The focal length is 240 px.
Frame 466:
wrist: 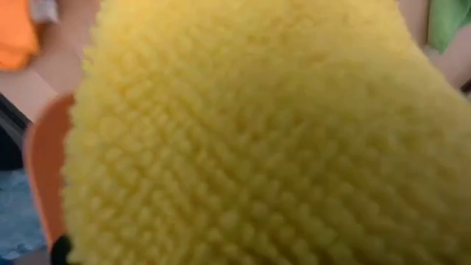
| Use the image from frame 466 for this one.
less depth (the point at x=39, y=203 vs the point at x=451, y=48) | point at x=39, y=203 |
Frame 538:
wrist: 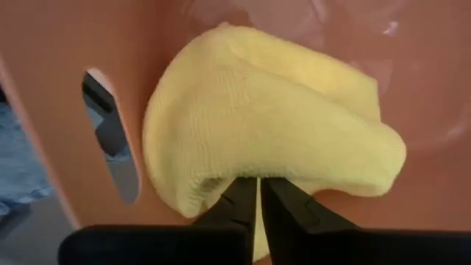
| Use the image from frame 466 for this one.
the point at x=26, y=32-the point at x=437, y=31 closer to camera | point at x=26, y=32 |
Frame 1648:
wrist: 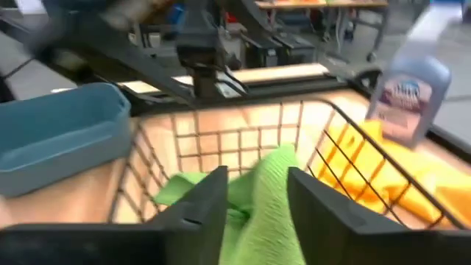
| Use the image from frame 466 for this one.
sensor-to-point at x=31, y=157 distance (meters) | 0.149 |
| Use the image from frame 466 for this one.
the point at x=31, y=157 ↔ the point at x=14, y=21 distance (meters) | 0.160 |
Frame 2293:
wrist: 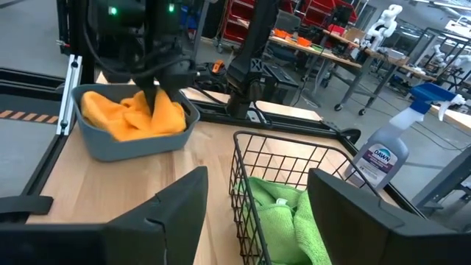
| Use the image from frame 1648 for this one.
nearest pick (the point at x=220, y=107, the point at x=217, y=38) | point at x=217, y=38 |
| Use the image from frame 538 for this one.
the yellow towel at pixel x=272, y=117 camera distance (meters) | 0.100 |
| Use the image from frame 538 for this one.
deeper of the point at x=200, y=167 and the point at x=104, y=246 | point at x=200, y=167 |
